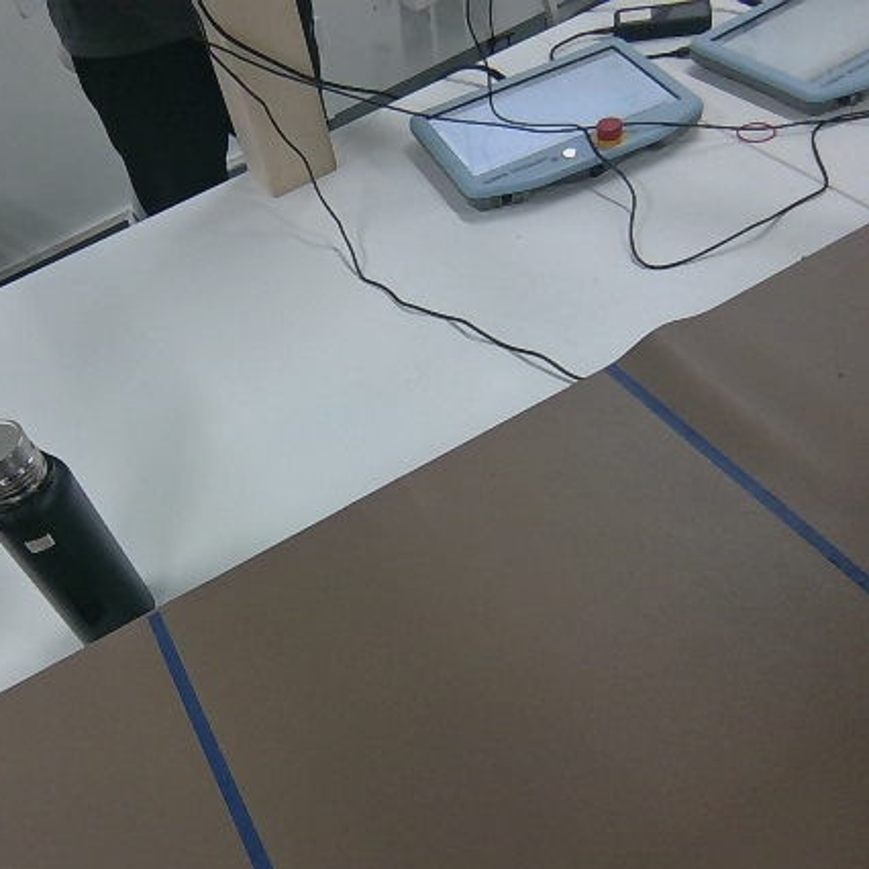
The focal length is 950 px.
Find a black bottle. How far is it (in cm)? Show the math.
Pixel: (33, 504)
Edges: (11, 554), (89, 502)
Apparent span = sqrt((89 - 11)^2 + (554 - 502)^2) = 94 px
Real span: about 6.5 cm
Distance from the camera = focal length * real span / apparent span = 950 * 6.5 / 94 = 65.7 cm
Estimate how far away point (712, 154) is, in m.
1.07
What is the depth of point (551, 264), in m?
1.01
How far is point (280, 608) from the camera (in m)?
0.67
